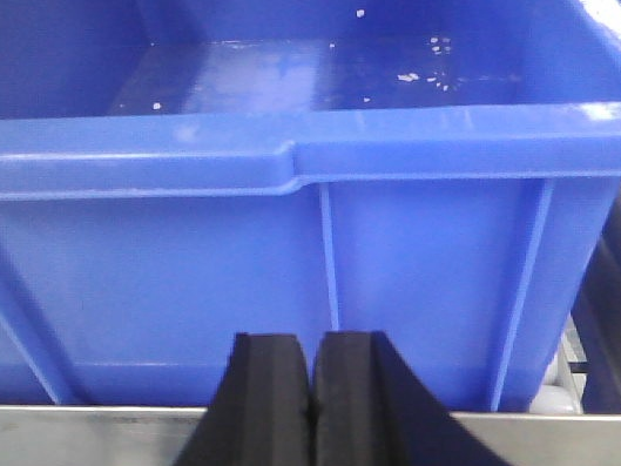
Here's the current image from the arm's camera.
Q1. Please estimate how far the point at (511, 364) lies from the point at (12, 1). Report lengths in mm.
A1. about 386 mm

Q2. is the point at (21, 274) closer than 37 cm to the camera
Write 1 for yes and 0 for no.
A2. 1

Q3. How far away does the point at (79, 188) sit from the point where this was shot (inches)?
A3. about 6.9 in

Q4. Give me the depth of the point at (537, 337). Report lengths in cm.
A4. about 23.9 cm

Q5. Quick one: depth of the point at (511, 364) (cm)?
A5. about 25.0 cm

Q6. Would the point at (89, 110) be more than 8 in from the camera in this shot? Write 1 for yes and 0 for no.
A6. 1

